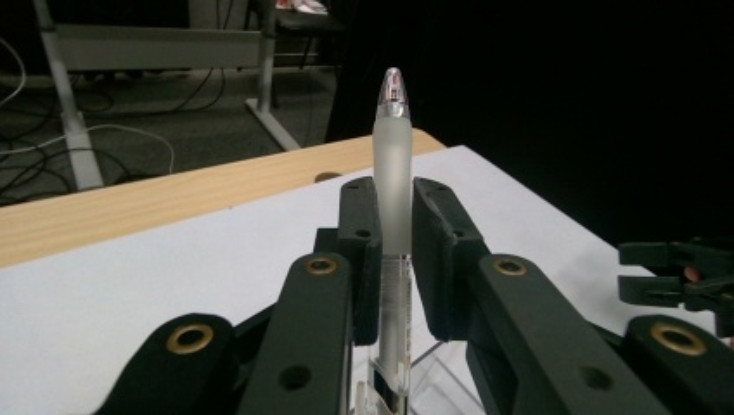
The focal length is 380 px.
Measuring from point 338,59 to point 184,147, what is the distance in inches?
49.17

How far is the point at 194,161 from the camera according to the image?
148.0 cm

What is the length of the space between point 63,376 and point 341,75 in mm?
1320

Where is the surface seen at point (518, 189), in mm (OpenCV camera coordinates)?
(219, -27, 542)

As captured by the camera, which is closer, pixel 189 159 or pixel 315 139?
pixel 189 159

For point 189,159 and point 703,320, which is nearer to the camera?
point 703,320

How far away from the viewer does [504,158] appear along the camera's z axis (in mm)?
1058

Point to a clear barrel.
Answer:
[393,199]

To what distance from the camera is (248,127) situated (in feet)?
5.761

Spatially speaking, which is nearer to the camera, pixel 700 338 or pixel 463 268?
pixel 700 338

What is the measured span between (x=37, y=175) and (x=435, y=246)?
64.12 inches

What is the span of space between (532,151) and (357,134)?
2.291 ft

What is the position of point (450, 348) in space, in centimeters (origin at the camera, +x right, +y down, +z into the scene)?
(6.9, 11.6, 30.8)

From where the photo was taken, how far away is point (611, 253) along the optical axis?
1.558 feet

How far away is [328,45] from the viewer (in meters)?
2.395

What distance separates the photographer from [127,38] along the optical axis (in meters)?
1.350

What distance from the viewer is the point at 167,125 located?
1.625m

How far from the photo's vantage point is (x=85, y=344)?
247 millimetres
